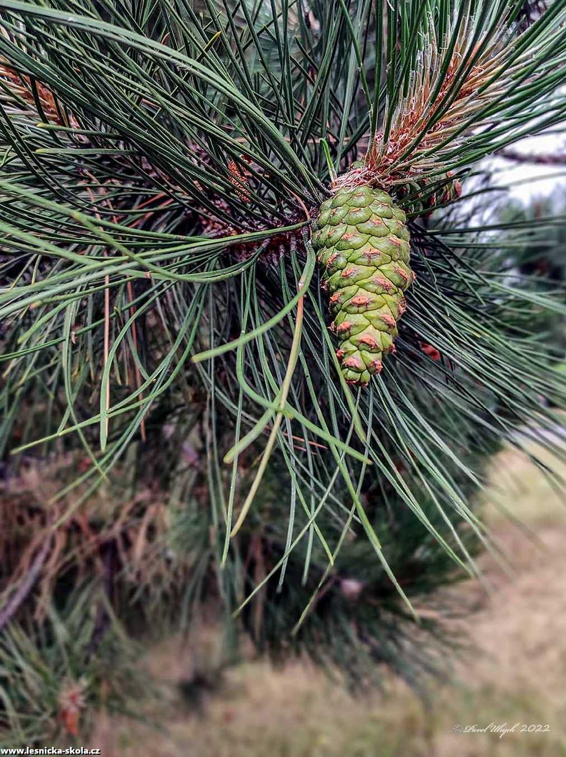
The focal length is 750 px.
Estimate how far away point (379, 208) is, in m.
0.29
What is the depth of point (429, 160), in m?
0.30
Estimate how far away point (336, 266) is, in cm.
28.7
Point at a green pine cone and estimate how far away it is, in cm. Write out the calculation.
Position in the image: (364, 274)
Edge pixels: (359, 186), (367, 382)
Apparent span = √((367 − 359)² + (382 − 186)²) = 196 px
Physical span ≈ 7.4 cm
Distance from the camera = focal length × physical span ÷ apparent span = 750 × 7.4 ÷ 196 = 28.3 cm
